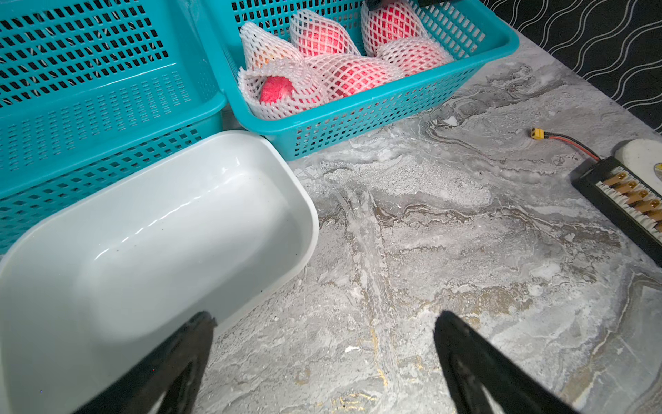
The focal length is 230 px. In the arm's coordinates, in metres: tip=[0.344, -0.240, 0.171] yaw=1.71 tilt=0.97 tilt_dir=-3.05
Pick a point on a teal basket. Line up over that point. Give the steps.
Teal basket: pixel (111, 95)
Going straight down, the gripper lands at: (316, 329)
Error right in the picture ≈ -0.305 m
Error up in the picture ≈ 0.283 m
Picture right, in the arm's axes = (cos(yaw), sin(yaw)) = (cos(1.71), sin(1.71)) = (-0.139, 0.990)
Picture up, in the arm's axes = (-sin(yaw), cos(yaw)) = (-0.990, -0.139)
Move = error right × picture right + error up × picture up = -0.305 × (-0.139, 0.990) + 0.283 × (-0.990, -0.139) = (-0.238, -0.341) m
New position = tip + move = (0.344, -0.240) + (-0.238, -0.341) = (0.106, -0.581) m
Distance to move = √((-0.238)² + (-0.341)²) = 0.416 m
Lined up before moving (within 0.02 m)? 0.416 ≥ 0.02, so no
